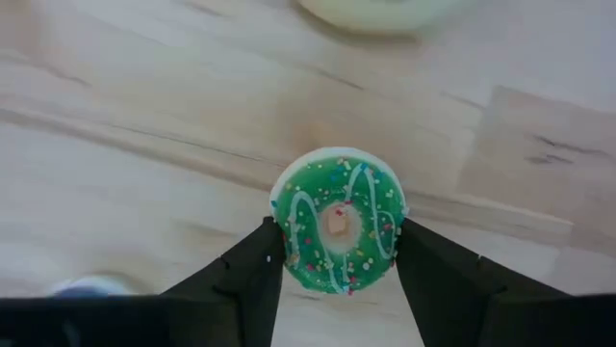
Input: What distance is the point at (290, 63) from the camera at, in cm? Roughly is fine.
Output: 12 cm
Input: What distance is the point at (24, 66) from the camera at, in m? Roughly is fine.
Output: 0.13 m
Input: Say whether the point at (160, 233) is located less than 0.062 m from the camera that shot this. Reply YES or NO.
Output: NO
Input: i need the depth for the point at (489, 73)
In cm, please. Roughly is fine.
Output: 12 cm
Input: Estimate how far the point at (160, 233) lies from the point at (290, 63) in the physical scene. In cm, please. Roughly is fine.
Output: 10 cm
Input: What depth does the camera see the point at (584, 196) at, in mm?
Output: 125 mm
